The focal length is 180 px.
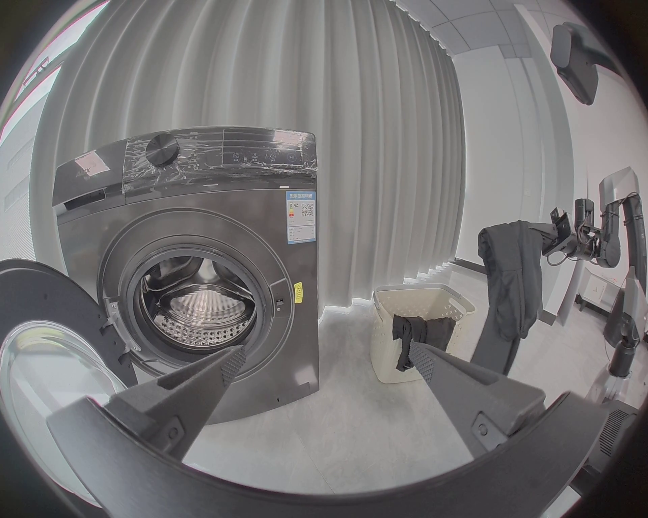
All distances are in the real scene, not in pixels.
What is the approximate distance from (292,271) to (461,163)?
2.373 meters

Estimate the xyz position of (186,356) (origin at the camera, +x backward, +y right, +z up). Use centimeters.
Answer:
(-34.8, -35.9, -25.5)

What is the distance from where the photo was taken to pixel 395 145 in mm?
980

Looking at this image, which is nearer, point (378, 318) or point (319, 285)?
point (378, 318)

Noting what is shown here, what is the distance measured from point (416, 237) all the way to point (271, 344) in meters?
1.421

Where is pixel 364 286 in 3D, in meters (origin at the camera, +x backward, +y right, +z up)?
(-1.196, 0.286, -0.193)

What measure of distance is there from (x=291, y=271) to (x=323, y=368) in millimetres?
567

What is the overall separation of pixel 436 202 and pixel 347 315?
51.12 inches

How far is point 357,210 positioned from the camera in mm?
936

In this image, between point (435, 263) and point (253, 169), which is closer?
point (253, 169)

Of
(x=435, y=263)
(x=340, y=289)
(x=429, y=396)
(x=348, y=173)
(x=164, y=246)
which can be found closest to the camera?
(x=164, y=246)

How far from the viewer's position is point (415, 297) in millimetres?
734

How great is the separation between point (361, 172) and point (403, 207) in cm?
46.1

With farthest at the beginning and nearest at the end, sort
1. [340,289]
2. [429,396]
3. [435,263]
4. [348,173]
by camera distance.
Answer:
[435,263] > [340,289] > [348,173] > [429,396]

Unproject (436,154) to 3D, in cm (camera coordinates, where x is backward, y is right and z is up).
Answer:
(-125.6, 102.1, 94.3)

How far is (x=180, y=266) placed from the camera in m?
0.493

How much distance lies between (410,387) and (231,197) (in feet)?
2.907

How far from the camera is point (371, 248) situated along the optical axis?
43.57 inches

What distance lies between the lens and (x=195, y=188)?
248 millimetres

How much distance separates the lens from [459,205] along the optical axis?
69.29 inches

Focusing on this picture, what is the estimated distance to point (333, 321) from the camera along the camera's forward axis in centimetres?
104.2

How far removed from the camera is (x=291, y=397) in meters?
0.518

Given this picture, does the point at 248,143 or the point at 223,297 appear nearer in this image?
the point at 248,143
